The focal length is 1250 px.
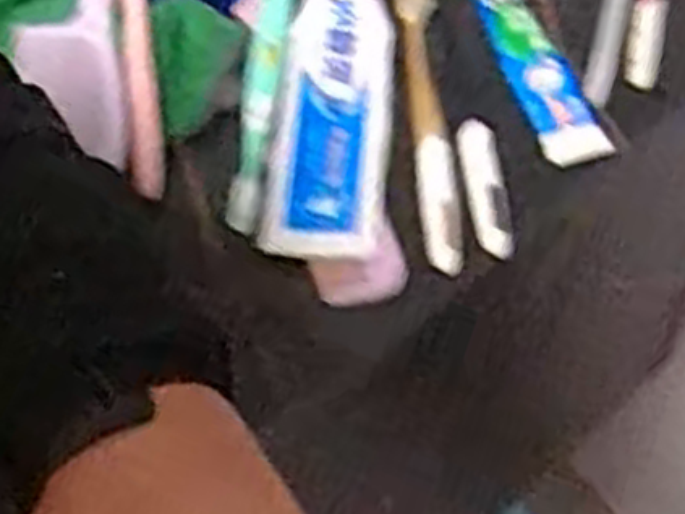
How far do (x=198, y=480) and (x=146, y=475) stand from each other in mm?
13

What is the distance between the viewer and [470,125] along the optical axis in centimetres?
61.3

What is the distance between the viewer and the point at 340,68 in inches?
25.48

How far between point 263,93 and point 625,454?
19.72 inches

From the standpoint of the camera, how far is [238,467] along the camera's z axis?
0.33m

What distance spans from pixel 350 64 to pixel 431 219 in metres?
0.10

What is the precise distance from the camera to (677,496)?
3.164 ft

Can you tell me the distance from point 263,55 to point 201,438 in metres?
0.35

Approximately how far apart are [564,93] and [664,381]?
39.1 cm

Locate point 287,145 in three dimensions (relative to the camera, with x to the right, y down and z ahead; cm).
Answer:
(-2.6, -5.5, 61.8)

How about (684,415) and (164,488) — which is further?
(684,415)

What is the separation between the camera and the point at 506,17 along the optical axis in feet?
2.16

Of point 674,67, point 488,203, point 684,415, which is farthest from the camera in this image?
point 684,415

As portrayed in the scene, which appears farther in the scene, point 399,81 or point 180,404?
point 399,81

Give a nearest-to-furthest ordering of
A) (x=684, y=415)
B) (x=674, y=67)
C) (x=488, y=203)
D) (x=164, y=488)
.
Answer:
(x=164, y=488) → (x=488, y=203) → (x=674, y=67) → (x=684, y=415)

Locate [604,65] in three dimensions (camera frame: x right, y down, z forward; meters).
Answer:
(0.152, -0.111, 0.712)

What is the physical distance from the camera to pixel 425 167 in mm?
612

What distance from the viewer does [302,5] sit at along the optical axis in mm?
660

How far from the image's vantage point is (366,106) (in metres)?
0.64

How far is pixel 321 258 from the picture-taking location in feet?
1.92

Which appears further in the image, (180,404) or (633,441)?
(633,441)

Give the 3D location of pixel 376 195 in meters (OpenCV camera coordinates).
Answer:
(0.017, -0.030, 0.611)

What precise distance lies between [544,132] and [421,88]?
0.07 meters
